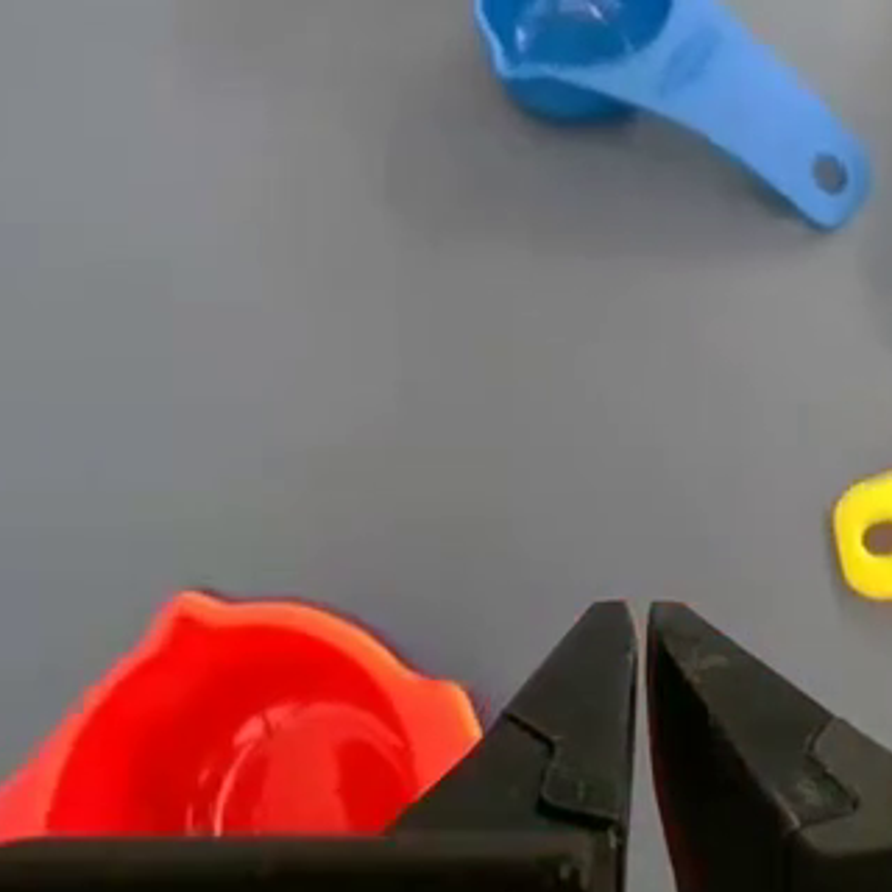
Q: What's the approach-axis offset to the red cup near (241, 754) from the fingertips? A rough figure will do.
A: 3 inches
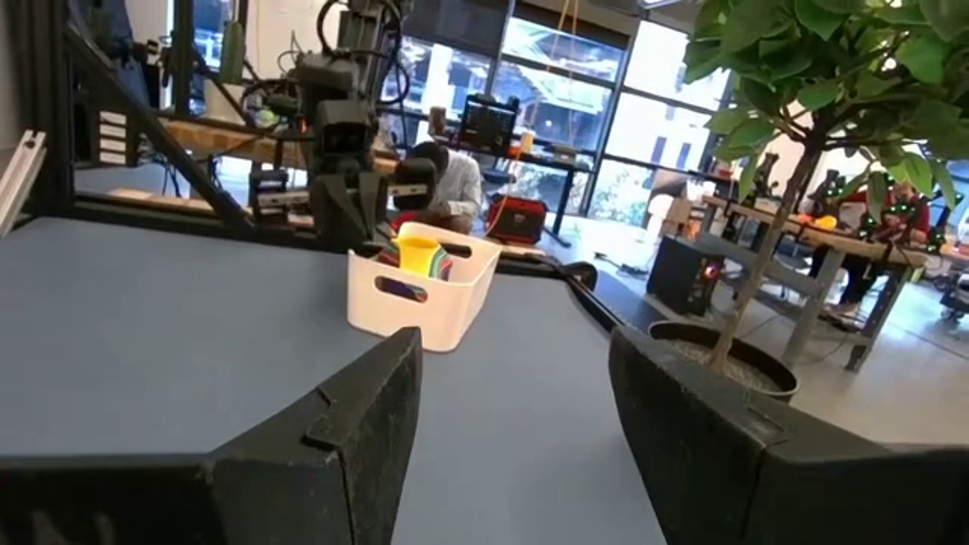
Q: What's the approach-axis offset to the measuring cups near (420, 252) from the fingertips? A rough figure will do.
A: 17 inches
